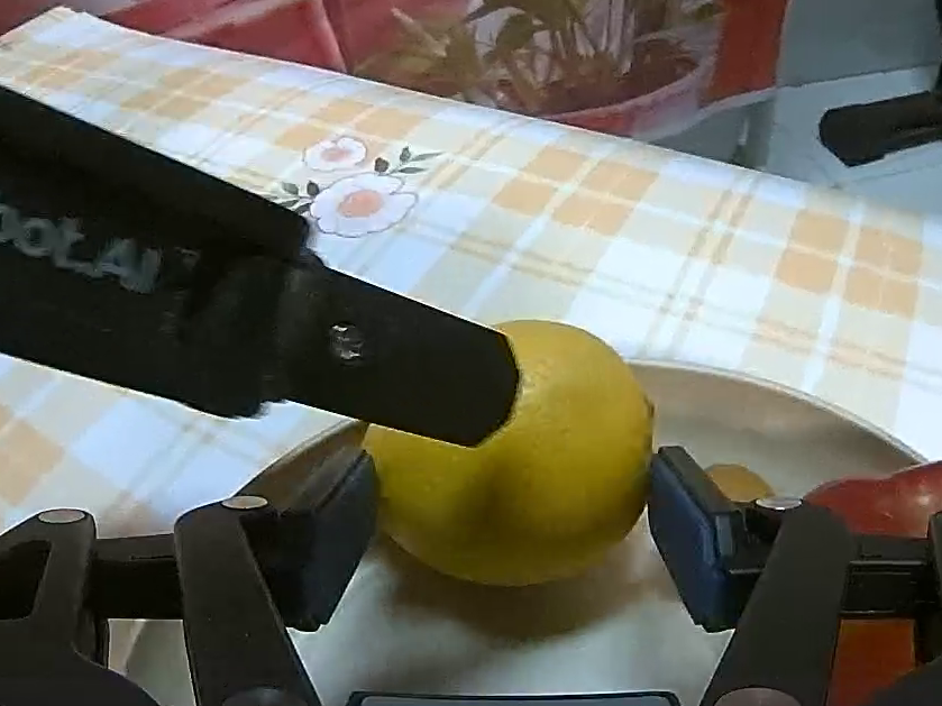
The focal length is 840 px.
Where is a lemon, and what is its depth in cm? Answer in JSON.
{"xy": [529, 504], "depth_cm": 13.1}
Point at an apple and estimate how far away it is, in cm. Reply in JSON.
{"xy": [897, 504], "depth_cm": 12.8}
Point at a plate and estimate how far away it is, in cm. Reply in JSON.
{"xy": [411, 631], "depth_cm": 17.3}
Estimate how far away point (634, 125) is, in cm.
86.5
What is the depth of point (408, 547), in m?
0.145
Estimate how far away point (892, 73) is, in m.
1.357
